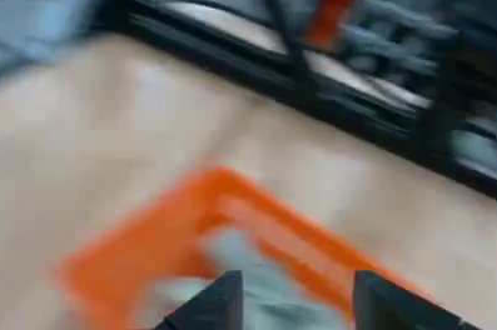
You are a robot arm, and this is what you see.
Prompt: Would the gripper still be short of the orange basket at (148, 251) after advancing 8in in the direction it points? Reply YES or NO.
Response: NO

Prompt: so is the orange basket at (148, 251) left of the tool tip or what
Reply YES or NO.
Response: YES

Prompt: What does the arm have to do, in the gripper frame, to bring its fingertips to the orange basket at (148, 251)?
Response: 2.5in left, 1.2in down, 3.3in forward

